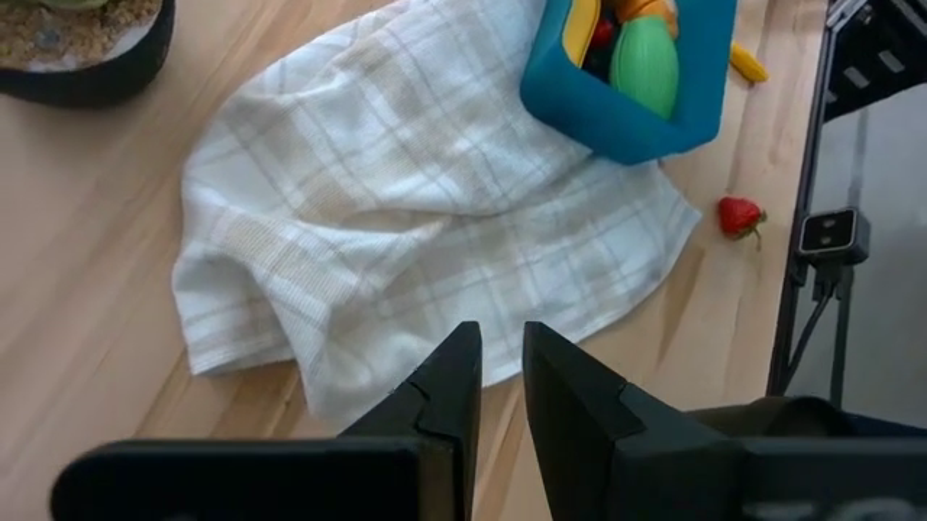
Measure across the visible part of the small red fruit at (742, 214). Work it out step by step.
Physical span ~ 3.7 cm
Endpoints: (733, 240), (748, 200)
Apparent span = sqrt((748 - 733)**2 + (240 - 200)**2) = 43 px
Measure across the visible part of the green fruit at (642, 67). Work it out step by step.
Physical span ~ 4.7 cm
Endpoints: (611, 67), (678, 67)
Apparent span = 678 - 611 = 67 px
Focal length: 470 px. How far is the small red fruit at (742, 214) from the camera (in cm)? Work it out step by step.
Depth = focal length * physical span / apparent span = 470 * 3.7 / 43 = 40.4 cm
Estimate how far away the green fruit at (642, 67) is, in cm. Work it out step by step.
Depth = focal length * physical span / apparent span = 470 * 4.7 / 67 = 33.0 cm
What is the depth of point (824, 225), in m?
0.436
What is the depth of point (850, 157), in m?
2.254
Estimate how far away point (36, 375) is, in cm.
20.9
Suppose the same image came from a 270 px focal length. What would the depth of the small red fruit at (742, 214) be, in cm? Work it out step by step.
Depth = focal length * physical span / apparent span = 270 * 3.7 / 43 = 23.2 cm
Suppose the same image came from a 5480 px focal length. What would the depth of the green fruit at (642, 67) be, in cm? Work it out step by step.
Depth = focal length * physical span / apparent span = 5480 * 4.7 / 67 = 384.4 cm
